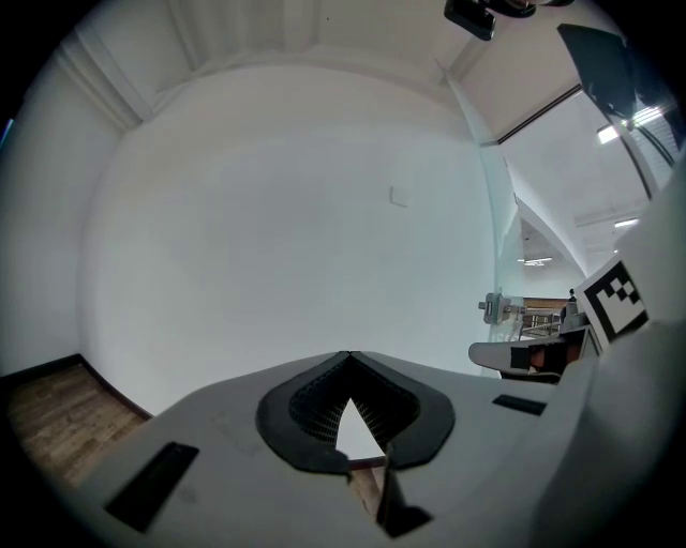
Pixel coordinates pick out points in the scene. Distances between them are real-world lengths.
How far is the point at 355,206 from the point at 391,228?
0.184 metres

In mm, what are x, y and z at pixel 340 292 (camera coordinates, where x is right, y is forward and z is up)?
(-23, 620, -79)

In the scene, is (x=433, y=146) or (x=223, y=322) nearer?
(x=223, y=322)

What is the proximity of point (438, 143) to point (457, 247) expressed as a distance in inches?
26.86

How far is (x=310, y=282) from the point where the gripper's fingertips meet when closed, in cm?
51.3

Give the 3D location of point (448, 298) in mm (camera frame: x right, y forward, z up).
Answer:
(495, 705, -125)

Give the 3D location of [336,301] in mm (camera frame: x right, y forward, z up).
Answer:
(-40, 615, -111)

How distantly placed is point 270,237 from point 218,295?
1.031ft

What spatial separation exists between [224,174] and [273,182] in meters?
0.247

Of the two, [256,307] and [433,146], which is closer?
[256,307]

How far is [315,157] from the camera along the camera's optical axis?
2.068 ft

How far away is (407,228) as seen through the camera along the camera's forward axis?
68.9 centimetres

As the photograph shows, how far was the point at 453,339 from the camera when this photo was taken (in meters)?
0.699

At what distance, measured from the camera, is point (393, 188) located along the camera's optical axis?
2.261 ft

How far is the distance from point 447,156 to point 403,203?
54.4 centimetres

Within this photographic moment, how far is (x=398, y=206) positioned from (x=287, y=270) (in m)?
0.552

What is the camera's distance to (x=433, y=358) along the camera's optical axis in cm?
67.6

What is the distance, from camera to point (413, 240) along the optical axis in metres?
0.690

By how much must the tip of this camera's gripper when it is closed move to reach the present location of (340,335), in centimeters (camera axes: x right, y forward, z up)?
(-3.2, 50.1, -19.5)

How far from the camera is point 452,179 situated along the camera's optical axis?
2.519 feet

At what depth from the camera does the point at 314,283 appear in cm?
60.5

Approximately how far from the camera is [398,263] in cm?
66.9

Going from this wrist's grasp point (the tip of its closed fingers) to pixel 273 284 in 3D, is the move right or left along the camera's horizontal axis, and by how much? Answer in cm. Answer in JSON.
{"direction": "left", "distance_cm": 28.0}

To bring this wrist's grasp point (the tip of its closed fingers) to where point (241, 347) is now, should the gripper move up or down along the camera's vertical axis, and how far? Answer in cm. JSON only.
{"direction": "down", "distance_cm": 24.2}
